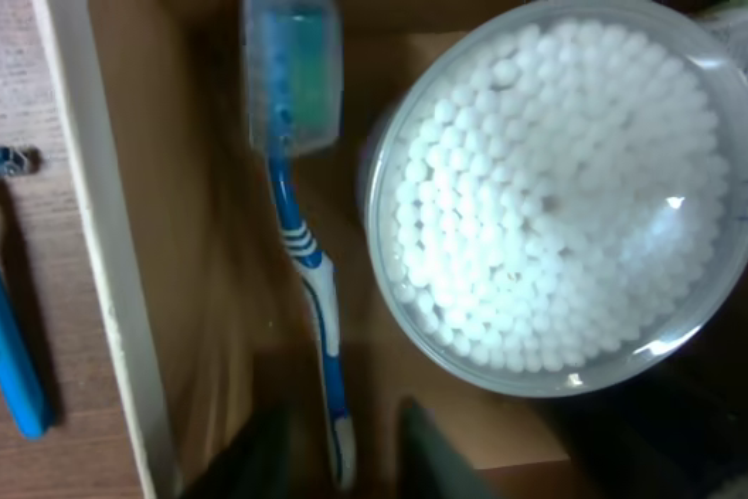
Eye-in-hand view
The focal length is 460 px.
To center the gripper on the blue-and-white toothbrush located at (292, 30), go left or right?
left
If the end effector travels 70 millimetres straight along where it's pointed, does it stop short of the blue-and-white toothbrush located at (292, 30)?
nope
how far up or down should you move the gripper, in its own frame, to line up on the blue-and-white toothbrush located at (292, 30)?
up 72 millimetres
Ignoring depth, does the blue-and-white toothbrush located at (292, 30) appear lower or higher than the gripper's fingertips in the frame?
higher
